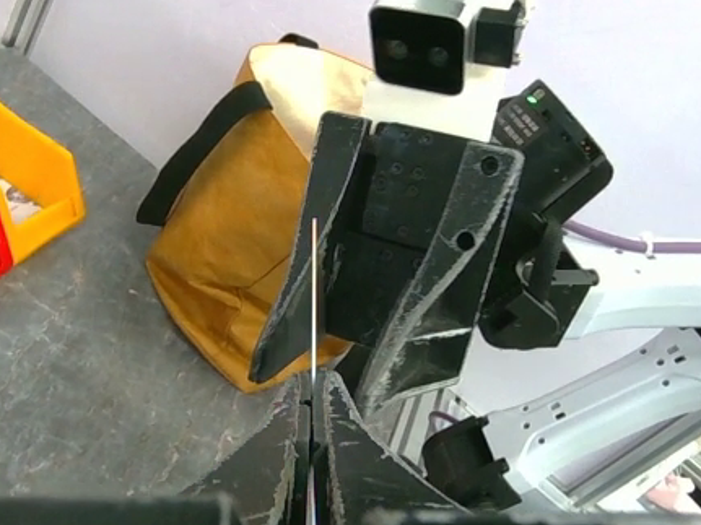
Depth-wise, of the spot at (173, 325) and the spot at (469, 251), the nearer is the spot at (469, 251).
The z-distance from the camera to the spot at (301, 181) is 21 in.
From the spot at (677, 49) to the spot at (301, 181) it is 18 in.
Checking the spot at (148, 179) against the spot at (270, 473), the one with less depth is the spot at (270, 473).
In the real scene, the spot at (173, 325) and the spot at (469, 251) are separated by 18 in, point to point.
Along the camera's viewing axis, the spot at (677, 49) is 28 in out.
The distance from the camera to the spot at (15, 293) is 22 in.
